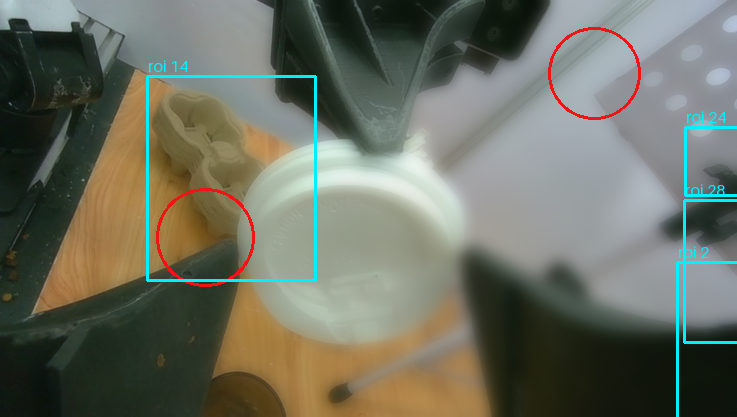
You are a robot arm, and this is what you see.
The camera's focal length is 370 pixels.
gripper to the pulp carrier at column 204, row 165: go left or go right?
left
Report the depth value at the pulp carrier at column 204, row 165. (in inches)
~18.1 inches
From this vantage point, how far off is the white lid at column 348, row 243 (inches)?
~5.2 inches
